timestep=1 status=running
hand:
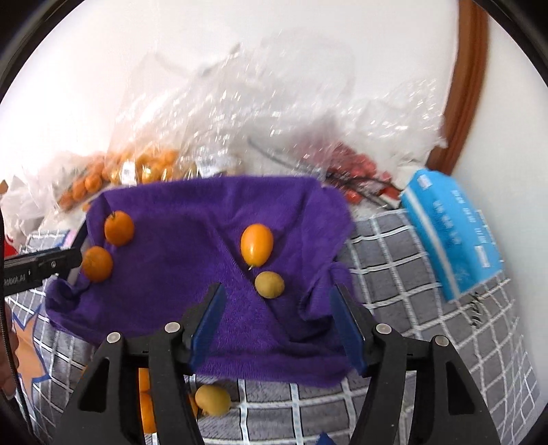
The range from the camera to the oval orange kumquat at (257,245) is 19 centimetres.
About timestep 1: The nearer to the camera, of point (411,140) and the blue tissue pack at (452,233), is the blue tissue pack at (452,233).
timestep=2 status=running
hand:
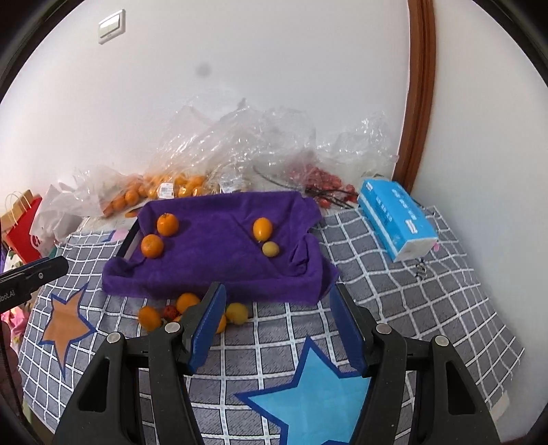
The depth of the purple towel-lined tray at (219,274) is 30 centimetres.
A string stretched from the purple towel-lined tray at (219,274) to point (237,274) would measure 3 centimetres.
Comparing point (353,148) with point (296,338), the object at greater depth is point (353,148).
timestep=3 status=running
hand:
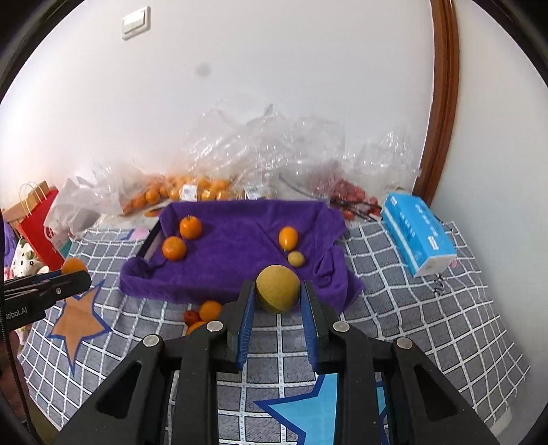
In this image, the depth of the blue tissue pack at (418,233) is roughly 28 centimetres.
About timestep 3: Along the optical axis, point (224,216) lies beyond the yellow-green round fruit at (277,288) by 30 centimetres.
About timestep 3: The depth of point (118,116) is 39 centimetres.
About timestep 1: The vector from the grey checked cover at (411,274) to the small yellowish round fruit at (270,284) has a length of 15 centimetres.
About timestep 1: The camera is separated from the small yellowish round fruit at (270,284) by 17 centimetres.
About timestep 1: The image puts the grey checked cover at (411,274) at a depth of 19 centimetres.
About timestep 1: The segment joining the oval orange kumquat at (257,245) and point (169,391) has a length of 15 centimetres.
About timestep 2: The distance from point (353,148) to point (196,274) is 41 centimetres.
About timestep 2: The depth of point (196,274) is 30 centimetres.
